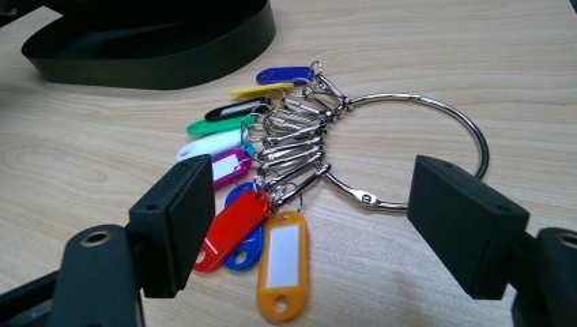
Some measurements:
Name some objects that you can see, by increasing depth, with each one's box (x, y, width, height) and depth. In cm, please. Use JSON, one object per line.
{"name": "metal ring with key tags", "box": [324, 93, 166, 121], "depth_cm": 14.0}
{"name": "black tray", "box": [22, 0, 253, 90], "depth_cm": 22.6}

